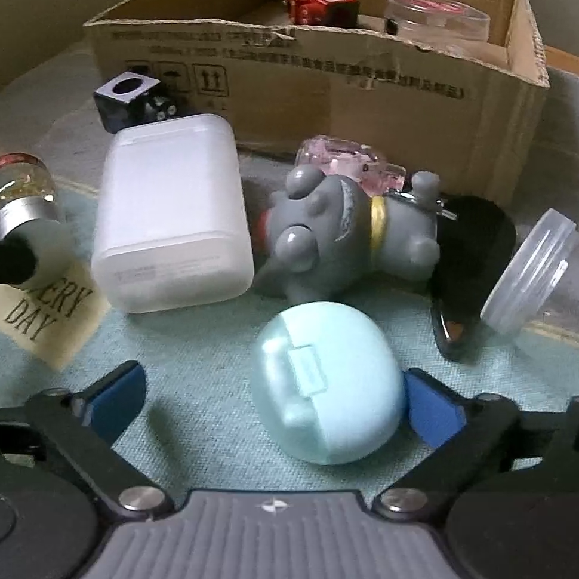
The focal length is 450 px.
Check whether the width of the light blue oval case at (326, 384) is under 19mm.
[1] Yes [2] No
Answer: [2] No
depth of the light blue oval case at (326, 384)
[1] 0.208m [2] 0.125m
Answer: [2] 0.125m
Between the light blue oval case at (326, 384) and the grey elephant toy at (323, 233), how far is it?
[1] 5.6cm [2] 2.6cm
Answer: [1] 5.6cm
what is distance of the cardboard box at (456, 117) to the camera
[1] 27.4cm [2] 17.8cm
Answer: [2] 17.8cm
